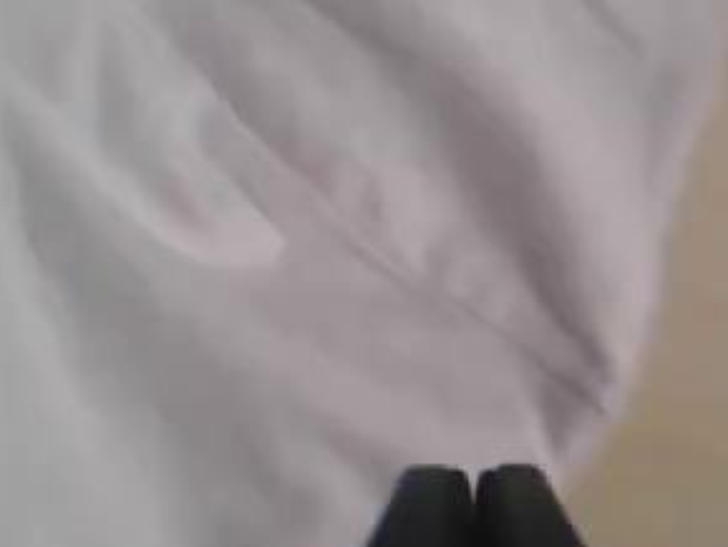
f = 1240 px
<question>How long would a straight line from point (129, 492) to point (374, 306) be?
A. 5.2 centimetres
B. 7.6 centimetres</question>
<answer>A. 5.2 centimetres</answer>
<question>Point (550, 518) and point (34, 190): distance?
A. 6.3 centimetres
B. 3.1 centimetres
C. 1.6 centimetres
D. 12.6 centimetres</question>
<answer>D. 12.6 centimetres</answer>
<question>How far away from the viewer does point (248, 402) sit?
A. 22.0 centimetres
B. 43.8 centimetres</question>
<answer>A. 22.0 centimetres</answer>
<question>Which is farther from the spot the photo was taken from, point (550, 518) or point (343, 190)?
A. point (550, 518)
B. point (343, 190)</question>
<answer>B. point (343, 190)</answer>
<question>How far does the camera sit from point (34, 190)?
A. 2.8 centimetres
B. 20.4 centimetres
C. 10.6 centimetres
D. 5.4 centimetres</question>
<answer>B. 20.4 centimetres</answer>
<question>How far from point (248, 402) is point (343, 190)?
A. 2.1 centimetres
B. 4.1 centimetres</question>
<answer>B. 4.1 centimetres</answer>
